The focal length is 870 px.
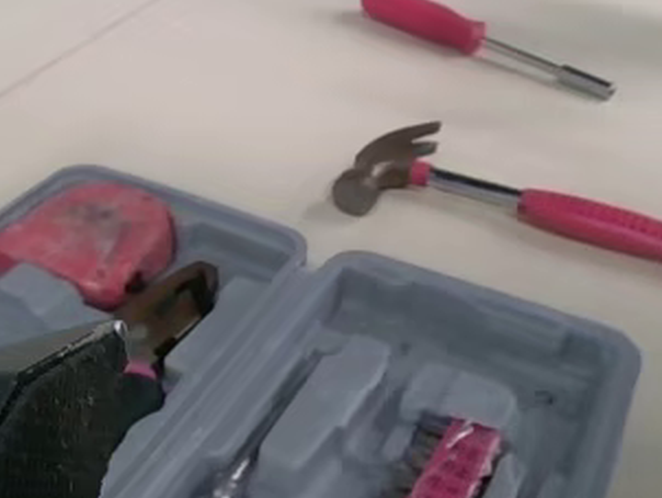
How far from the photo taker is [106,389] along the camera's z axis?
3.65 inches

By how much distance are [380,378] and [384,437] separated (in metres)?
0.023

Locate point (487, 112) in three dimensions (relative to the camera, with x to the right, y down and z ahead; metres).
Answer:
(0.083, -0.072, 0.462)

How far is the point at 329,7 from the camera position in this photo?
1.860ft

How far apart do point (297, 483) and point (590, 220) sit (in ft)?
0.630

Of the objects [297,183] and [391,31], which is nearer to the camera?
[297,183]

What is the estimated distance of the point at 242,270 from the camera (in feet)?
1.084

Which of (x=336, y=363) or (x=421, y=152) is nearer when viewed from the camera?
(x=336, y=363)

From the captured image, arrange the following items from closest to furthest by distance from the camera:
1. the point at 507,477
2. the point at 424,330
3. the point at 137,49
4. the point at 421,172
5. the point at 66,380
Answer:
the point at 66,380
the point at 507,477
the point at 424,330
the point at 421,172
the point at 137,49

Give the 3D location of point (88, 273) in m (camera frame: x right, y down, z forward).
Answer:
(-0.087, 0.009, 0.312)

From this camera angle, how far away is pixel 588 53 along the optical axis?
532 millimetres

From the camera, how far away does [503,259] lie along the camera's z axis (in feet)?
1.197

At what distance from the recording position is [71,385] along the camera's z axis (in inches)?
3.27

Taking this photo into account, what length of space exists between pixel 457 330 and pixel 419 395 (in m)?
0.042

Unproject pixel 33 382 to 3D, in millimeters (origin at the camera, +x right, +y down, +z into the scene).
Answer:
(-26, 12, 76)

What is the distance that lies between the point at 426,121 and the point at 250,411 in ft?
0.751

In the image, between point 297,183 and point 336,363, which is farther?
point 297,183

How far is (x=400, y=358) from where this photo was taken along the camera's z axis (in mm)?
300

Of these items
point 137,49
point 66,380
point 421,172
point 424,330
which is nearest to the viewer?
point 66,380

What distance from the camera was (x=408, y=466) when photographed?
259 millimetres

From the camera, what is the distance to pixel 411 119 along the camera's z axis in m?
0.453

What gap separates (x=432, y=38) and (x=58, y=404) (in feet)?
1.573

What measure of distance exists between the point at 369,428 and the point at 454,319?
6.3 centimetres
